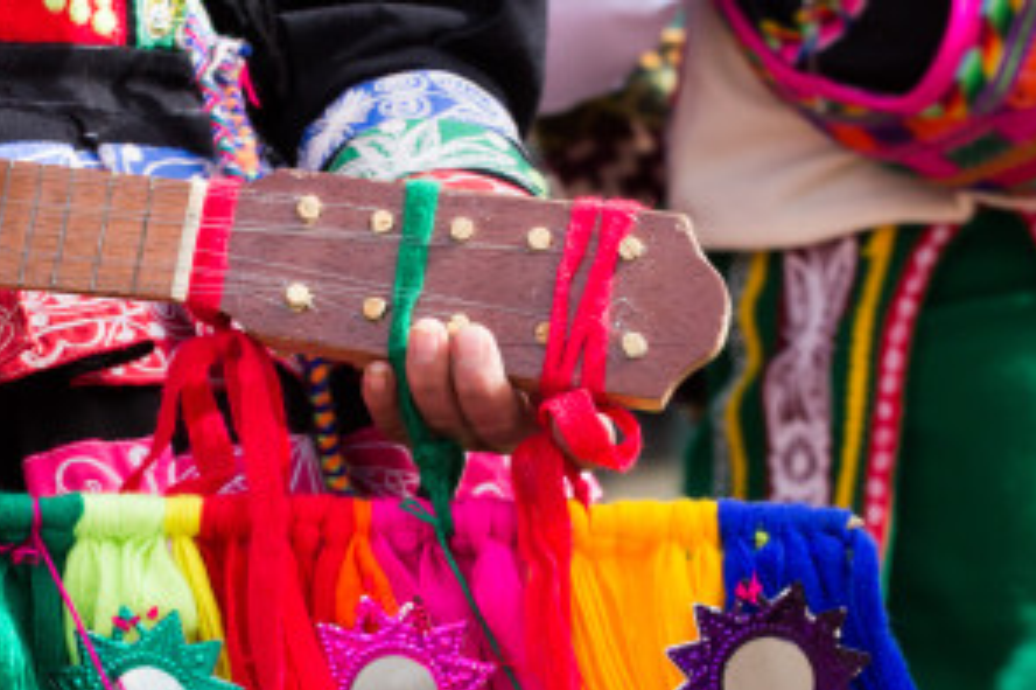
Prompt: What's the 3D distance the stringed instrument at pixel [8, 239] to the mirrored disc ornament at pixel [768, 684] (m)?
Response: Roughly 0.37 metres

Prompt: camera to the embroidered sleeve cuff at pixel [418, 131] distance pls
Answer in m.
Response: Roughly 1.57 metres

